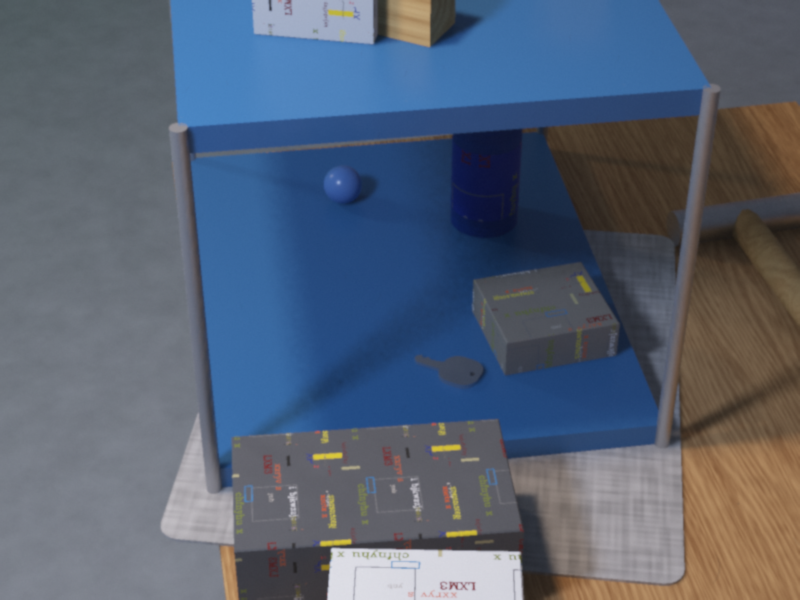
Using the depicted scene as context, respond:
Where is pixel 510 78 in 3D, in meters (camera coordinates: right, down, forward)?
(0.061, -0.122, 0.855)

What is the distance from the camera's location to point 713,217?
1.17 meters

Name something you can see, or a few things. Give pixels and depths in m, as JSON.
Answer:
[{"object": "key", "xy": [454, 370], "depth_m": 1.034}]

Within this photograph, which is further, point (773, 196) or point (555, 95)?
point (773, 196)

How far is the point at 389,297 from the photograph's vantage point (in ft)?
3.62

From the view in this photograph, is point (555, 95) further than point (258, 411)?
No

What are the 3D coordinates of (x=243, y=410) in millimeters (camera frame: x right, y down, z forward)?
(-101, 72, 1007)

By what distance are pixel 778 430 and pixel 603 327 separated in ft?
0.43

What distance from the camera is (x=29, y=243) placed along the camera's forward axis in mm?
2634

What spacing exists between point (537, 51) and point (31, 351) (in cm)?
167.3

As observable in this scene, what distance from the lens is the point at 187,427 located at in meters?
2.27

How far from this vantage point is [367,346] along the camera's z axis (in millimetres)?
1059

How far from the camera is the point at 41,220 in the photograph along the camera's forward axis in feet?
8.82

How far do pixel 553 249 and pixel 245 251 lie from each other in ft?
0.75

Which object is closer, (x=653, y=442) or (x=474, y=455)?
(x=474, y=455)

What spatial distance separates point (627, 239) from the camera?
1.19 m

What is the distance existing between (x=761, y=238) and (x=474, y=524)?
405 millimetres

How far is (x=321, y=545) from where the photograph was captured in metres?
0.85
